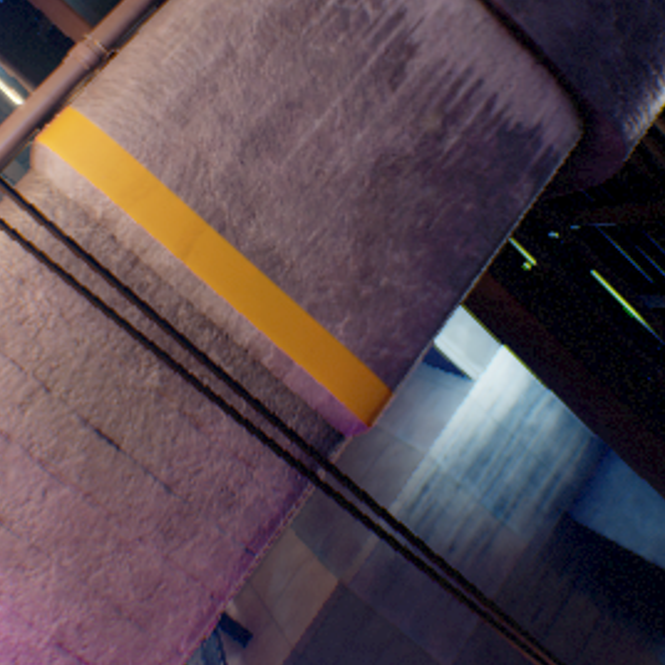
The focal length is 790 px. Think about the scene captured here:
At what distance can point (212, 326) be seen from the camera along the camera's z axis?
223 inches

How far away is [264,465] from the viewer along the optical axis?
5.97 metres

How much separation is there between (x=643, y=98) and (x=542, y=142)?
1068 millimetres

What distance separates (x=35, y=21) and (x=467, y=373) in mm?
17095

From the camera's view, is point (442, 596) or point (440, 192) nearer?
point (440, 192)

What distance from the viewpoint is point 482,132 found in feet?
20.4

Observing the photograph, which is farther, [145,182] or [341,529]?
[341,529]

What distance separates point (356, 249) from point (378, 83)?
1.27 m

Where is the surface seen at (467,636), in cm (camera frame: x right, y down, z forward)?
(271, 601, 1854)

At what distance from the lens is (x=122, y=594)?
5.71m

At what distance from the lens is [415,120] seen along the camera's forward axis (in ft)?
19.6

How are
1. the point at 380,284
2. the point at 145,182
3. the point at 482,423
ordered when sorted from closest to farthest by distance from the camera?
the point at 145,182 < the point at 380,284 < the point at 482,423

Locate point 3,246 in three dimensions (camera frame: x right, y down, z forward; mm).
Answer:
(-2173, -581, 5087)

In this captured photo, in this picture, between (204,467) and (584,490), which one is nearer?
(204,467)

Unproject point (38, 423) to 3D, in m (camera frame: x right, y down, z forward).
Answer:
(-1.94, 0.55, 5.32)

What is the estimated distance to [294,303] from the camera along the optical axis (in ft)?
19.1

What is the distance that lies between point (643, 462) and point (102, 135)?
12026mm

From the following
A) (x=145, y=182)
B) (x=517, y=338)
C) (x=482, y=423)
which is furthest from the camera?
(x=482, y=423)

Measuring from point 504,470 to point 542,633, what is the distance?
363cm

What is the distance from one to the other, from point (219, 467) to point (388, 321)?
1.61 meters

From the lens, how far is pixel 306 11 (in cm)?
553

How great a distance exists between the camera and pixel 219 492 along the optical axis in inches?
231

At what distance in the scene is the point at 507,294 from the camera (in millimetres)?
11593
